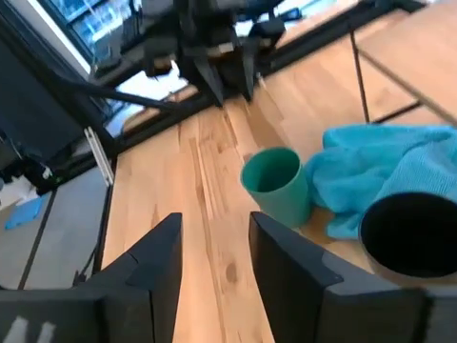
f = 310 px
1. where's the black cup near (418,237) from the tool tip, lateral vertical and depth
(A) 196 millimetres right; 97 millimetres up; 141 millimetres forward
(B) 196 millimetres left; 97 millimetres down; 141 millimetres forward
(C) 196 millimetres right; 97 millimetres down; 141 millimetres forward
(D) 196 millimetres left; 97 millimetres up; 141 millimetres forward
C
